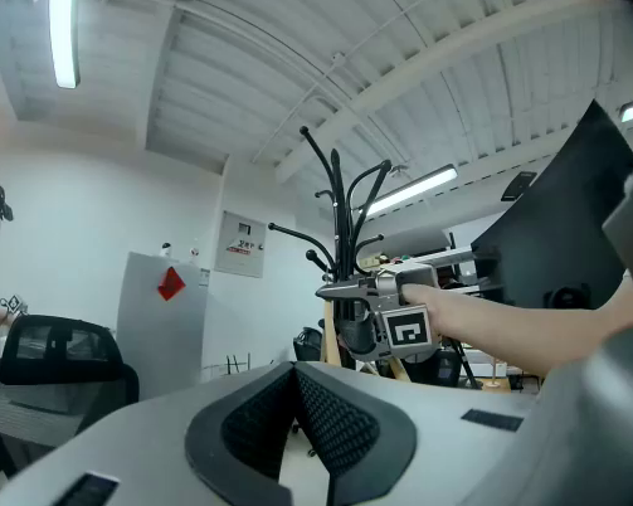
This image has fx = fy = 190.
Seen from the camera, pixel x=203, y=266 lies at a depth of 1.6 m.
The camera's distance to pixel x=218, y=342 is greater than its distance to pixel x=354, y=295 by 1.1 m.
The estimated depth of pixel x=312, y=227 from the camera is 2.8 m.
The estimated depth of pixel x=433, y=105 from the camera is 1.4 m.
